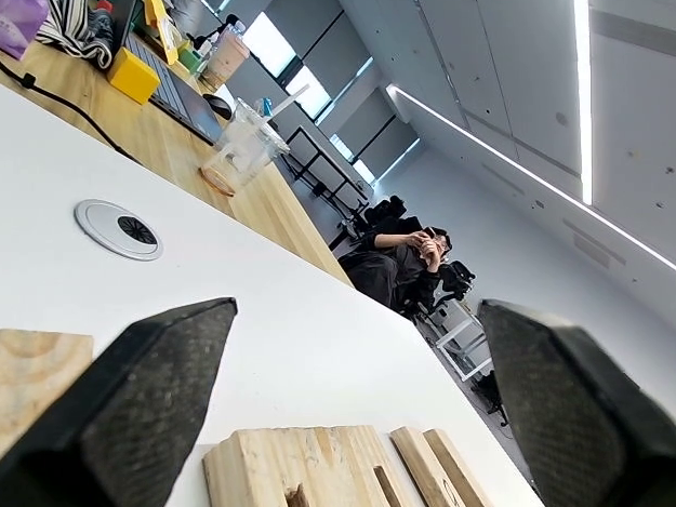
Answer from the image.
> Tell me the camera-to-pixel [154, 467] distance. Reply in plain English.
The estimated depth of pixel [154, 467] from the camera is 6 cm.
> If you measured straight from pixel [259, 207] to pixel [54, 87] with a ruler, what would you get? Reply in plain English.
A straight line from pixel [259, 207] to pixel [54, 87] would be 30 cm long.
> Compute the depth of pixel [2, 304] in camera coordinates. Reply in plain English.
The range from the camera to pixel [2, 304] is 15 cm.
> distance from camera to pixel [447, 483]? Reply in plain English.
The distance between the lens and pixel [447, 483] is 30 cm.
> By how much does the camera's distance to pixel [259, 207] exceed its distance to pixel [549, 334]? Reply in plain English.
From the viewpoint, pixel [259, 207] is farther than pixel [549, 334] by approximately 54 cm.
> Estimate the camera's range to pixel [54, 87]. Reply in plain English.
Measured from the camera, pixel [54, 87] is 37 cm away.
